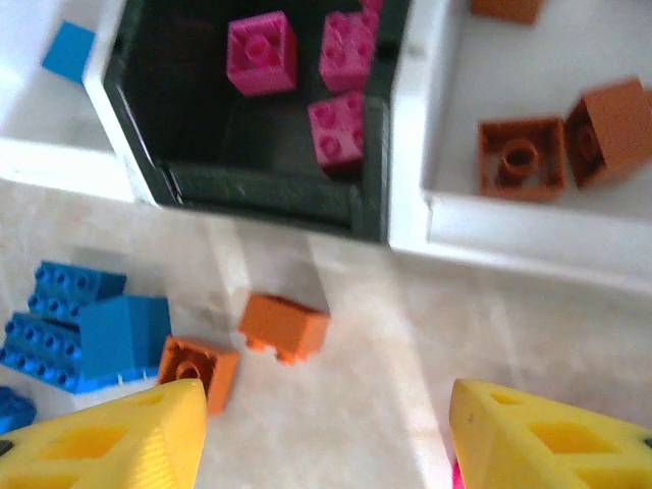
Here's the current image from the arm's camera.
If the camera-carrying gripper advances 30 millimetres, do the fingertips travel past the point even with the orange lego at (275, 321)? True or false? false
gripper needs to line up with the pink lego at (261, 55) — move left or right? left
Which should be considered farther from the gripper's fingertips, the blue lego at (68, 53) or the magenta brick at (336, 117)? blue lego
